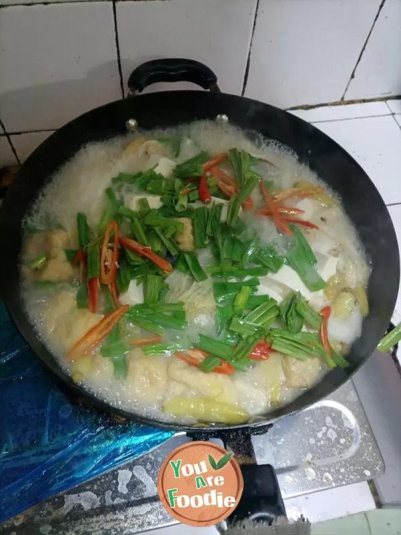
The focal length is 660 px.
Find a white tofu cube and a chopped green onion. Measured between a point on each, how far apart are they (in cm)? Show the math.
White tofu cube: at (136, 198), depth: about 59.5 cm
Chopped green onion: at (200, 227), depth: about 58.8 cm
Gap across the image: about 6.3 cm
Depth gap = 59.5 - 58.8 = 0.7 cm
Distance = sqrt(gap across the image^2 + depth gap^2) = sqrt(6.3^2 + 0.7^2) = 6.3 cm
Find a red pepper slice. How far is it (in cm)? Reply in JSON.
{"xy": [113, 266], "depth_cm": 56.1}
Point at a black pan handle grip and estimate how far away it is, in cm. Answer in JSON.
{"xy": [253, 477], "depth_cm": 52.6}
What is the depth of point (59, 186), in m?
0.626
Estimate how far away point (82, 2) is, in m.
0.583
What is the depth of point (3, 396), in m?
0.586
